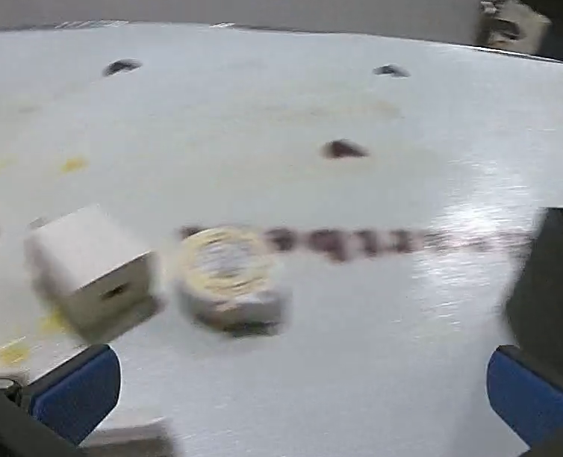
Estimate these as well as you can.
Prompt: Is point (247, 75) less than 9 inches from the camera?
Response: no

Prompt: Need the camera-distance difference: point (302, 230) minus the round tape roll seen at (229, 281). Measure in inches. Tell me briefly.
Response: Depth difference is 2.4 inches.

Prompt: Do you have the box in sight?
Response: yes

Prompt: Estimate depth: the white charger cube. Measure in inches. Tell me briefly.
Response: Close to 9.6 inches.

